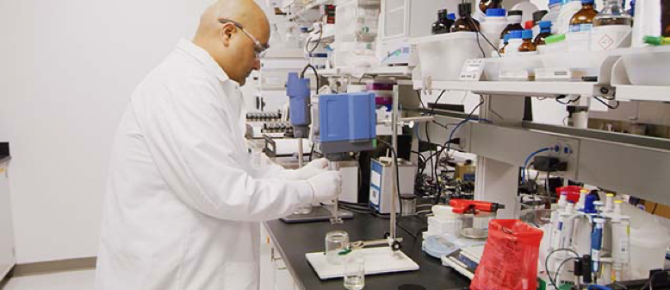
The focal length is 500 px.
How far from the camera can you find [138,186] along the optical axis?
146 cm

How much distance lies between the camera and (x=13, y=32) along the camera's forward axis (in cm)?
356

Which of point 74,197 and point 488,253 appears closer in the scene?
point 488,253

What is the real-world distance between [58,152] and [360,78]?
8.66 ft

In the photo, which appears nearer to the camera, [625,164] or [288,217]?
[625,164]

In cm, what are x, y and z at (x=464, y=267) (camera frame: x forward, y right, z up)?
(143, 37, -35)

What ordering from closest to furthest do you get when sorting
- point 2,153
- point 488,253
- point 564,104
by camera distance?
1. point 488,253
2. point 564,104
3. point 2,153

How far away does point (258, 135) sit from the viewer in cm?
346

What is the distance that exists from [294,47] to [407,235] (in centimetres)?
247

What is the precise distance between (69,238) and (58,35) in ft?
4.94

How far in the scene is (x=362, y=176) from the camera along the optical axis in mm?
2350

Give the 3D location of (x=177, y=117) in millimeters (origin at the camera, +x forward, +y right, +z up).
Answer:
(1345, -419, 72)

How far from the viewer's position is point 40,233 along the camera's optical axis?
375cm

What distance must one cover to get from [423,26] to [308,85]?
63cm

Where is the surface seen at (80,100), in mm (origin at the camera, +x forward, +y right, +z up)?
(3748, -1889, 329)

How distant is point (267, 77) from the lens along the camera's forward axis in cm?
377

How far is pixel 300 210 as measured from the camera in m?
2.14

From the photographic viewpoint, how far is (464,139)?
1989 mm

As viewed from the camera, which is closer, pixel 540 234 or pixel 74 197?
pixel 540 234

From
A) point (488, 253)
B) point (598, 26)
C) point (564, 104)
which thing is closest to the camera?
point (598, 26)

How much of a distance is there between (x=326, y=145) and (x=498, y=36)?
2.03ft

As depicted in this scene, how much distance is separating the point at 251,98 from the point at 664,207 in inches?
132

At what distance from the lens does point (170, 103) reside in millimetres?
1363
